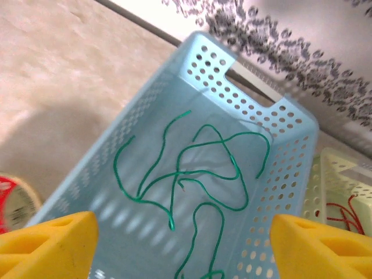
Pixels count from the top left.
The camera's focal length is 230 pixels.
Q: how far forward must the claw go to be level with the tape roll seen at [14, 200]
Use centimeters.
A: The tape roll seen at [14, 200] is 8.2 centimeters ahead.
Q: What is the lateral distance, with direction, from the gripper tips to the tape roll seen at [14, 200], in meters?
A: Looks like 0.145 meters to the left.
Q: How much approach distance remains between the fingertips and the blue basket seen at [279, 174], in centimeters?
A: The blue basket seen at [279, 174]: 18.6 centimeters.
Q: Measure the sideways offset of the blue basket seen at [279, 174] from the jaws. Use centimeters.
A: Approximately 12.8 centimeters to the right.
